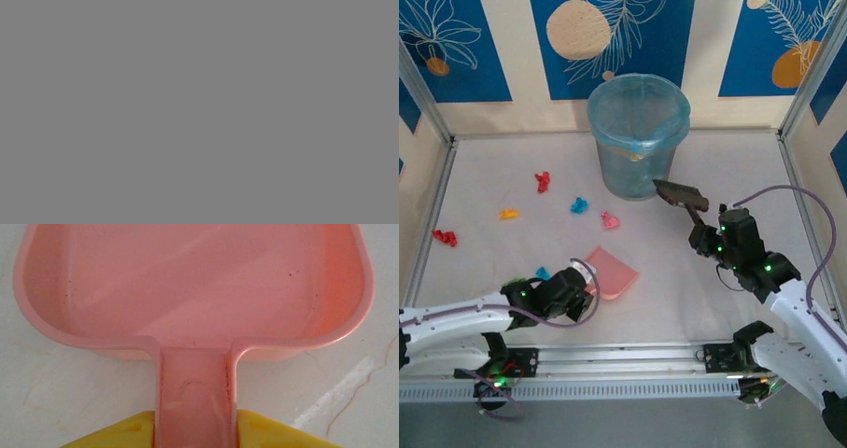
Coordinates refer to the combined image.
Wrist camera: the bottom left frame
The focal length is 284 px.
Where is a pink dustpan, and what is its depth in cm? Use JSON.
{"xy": [191, 257], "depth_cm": 14.5}
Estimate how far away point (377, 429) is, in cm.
13.8
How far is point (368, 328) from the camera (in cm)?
14.6
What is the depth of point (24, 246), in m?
0.110
